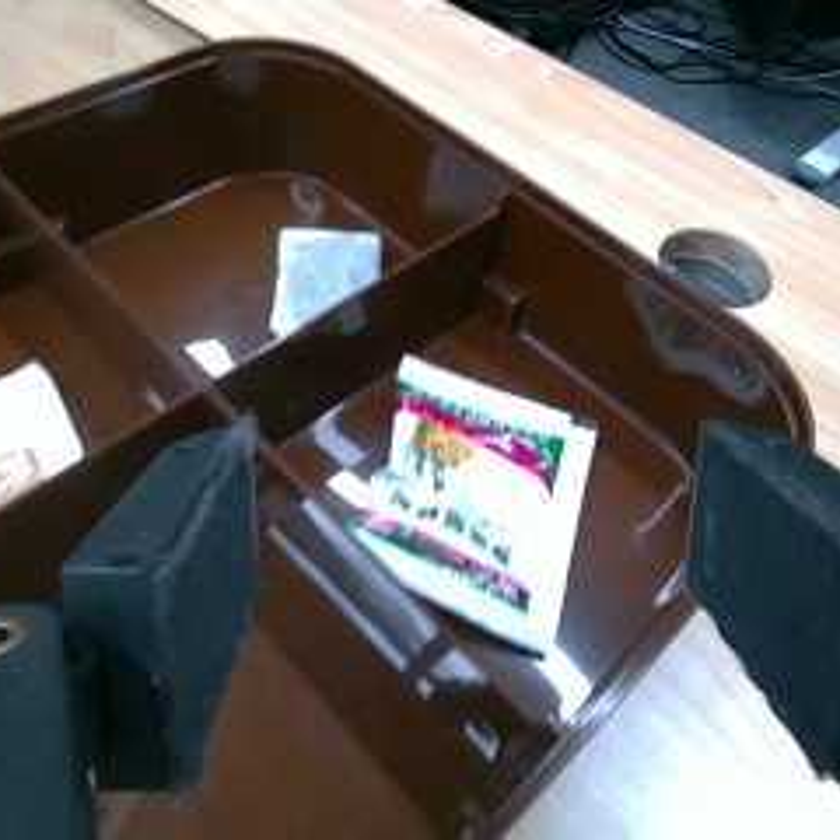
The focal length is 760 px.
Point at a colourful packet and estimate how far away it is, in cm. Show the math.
Location: (467, 519)
Opposite edges: (375, 476), (576, 535)
Span in the image = sqrt((576 - 375)^2 + (535 - 476)^2) = 209 px
Actual span ≈ 6.6 cm
Distance from the camera = focal length * actual span / span in the image = 760 * 6.6 / 209 = 24.0 cm
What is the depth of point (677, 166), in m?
0.380
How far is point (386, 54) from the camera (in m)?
0.417
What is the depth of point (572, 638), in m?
0.226
